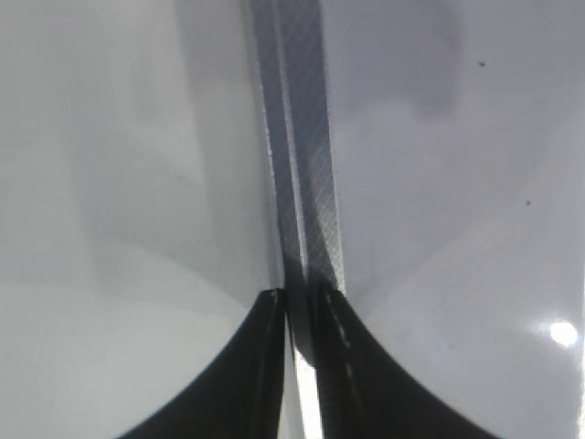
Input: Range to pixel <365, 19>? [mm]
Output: 104 millimetres
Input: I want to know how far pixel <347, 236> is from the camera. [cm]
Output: 11.9 centimetres
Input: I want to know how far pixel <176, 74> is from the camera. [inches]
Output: 4.0 inches
